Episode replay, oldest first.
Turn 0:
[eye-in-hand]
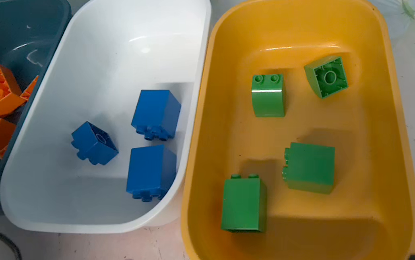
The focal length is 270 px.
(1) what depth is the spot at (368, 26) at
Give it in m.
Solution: Close to 0.231 metres.
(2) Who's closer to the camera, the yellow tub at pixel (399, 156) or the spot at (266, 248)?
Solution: Pretty sure it's the yellow tub at pixel (399, 156).
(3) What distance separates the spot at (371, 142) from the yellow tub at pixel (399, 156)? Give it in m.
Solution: I'd say 0.063 metres.
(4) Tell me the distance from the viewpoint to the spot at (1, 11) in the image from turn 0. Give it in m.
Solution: Estimated at 0.406 metres.
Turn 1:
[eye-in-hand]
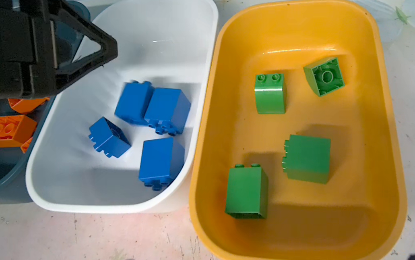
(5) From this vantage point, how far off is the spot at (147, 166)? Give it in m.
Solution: Roughly 0.291 metres.
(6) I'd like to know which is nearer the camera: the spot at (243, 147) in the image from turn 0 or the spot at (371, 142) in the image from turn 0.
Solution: The spot at (371, 142) in the image from turn 0 is closer to the camera.
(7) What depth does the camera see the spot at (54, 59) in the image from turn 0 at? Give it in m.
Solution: Somewhere near 0.321 metres.
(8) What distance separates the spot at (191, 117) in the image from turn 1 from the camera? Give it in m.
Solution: It's 0.343 metres away.
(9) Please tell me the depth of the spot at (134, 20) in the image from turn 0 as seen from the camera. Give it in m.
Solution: Somewhere near 0.365 metres.
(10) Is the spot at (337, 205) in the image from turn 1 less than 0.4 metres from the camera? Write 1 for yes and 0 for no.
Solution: 1
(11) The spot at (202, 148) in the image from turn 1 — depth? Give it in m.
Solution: Estimated at 0.245 metres.
